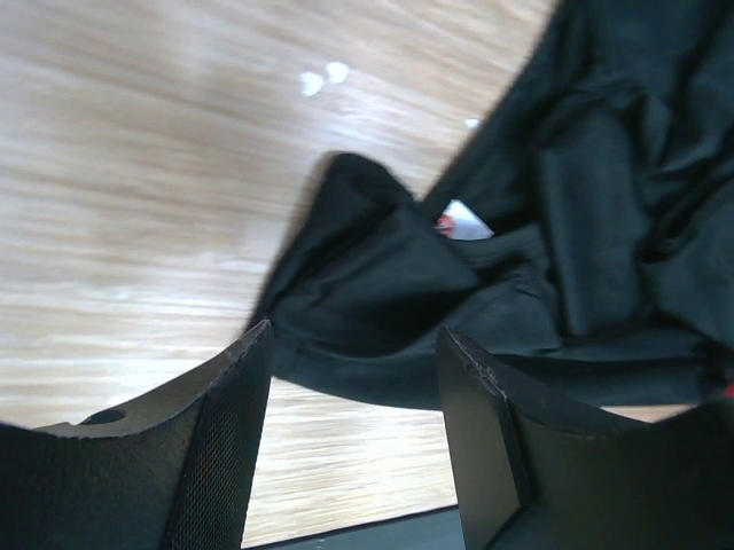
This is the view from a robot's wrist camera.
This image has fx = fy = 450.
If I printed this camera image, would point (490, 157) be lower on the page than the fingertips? No.
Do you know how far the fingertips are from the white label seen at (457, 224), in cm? 9.0cm.
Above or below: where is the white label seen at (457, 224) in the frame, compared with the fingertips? Above.
